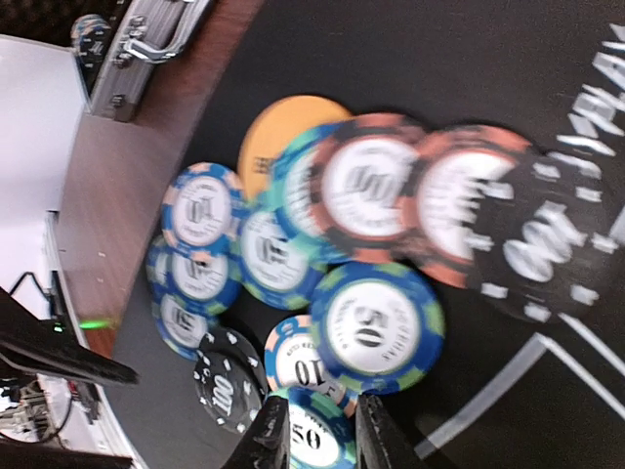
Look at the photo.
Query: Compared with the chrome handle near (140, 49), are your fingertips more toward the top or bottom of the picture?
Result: bottom
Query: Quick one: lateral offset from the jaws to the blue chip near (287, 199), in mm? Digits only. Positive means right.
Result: -10
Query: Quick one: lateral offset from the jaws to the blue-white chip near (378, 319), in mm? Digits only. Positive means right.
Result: +15
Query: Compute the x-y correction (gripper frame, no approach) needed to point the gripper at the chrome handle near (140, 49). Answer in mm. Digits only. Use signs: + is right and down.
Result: [-105, -123]
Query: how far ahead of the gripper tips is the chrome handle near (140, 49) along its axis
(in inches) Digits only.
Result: 4.8
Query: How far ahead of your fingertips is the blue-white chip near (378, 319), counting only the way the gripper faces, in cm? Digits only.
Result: 0.7
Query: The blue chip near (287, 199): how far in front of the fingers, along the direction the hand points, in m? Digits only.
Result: 0.030
